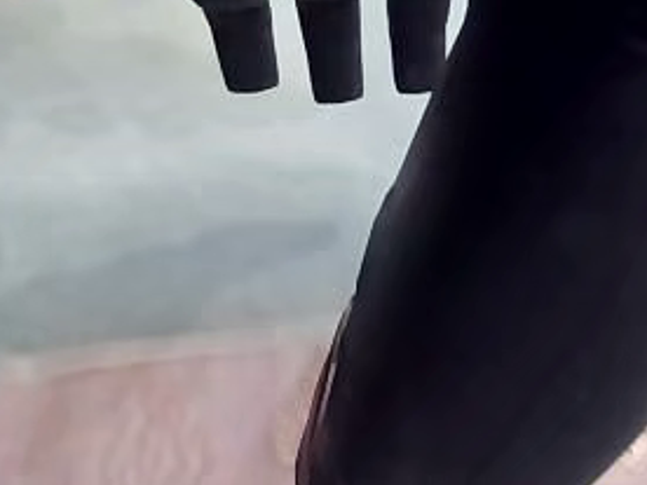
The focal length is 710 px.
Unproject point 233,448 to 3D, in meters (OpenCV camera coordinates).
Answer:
(-0.021, 0.048, 0.178)

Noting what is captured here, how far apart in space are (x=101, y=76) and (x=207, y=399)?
0.518 feet

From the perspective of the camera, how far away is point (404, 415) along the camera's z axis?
0.07 metres

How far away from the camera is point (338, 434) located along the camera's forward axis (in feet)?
0.24

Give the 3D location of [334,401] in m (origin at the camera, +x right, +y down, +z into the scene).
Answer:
(0.001, 0.016, 0.074)

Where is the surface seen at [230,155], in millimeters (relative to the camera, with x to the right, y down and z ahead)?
(-34, -33, 269)

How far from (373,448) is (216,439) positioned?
117 millimetres

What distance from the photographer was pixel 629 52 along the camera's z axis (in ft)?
0.14

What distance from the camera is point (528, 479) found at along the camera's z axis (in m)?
0.07

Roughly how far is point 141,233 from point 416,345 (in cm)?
21.7

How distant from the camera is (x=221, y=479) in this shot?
0.580 ft

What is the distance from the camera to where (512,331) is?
56 mm

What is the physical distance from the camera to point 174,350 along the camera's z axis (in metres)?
0.19

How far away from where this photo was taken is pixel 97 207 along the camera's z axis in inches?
10.64

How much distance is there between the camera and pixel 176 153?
10.71 inches
